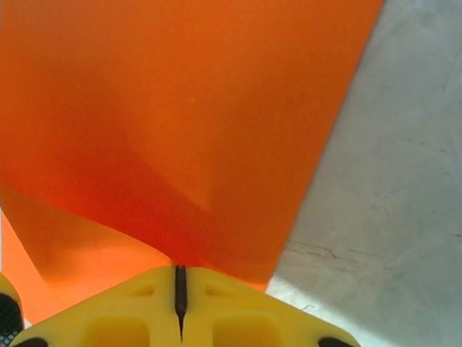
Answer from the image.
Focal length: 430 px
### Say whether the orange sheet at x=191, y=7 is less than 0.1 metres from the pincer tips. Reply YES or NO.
YES

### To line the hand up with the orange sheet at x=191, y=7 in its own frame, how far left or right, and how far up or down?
0.002 metres to the right; 0.056 metres up

